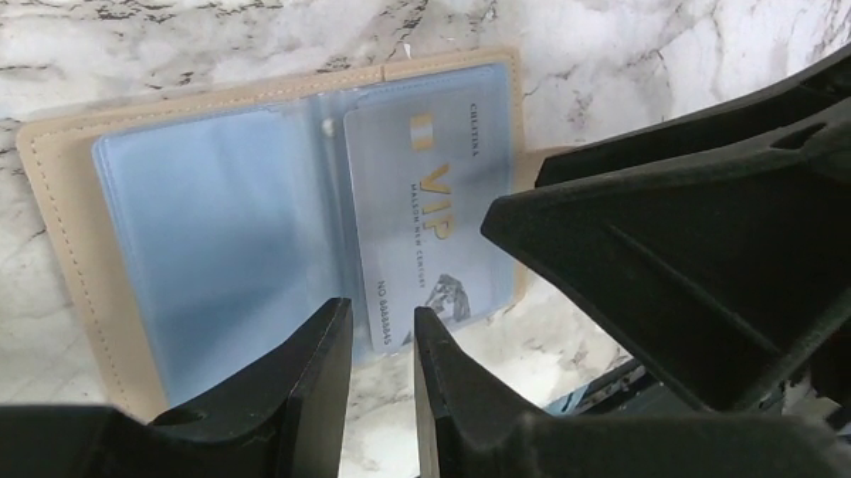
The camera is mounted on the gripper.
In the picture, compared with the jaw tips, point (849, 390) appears lower.
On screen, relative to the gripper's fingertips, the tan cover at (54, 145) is higher.
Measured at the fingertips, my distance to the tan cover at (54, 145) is 92 millimeters.
